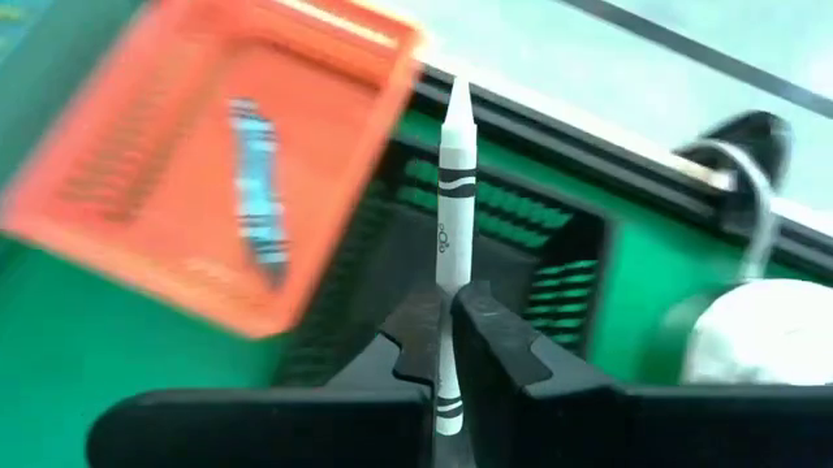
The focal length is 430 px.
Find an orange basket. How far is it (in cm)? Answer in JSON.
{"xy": [122, 199], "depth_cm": 19.6}
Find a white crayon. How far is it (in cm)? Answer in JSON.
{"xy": [458, 143], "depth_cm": 9.6}
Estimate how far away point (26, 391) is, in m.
0.191
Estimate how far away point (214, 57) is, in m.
0.218
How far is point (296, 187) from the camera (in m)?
0.224
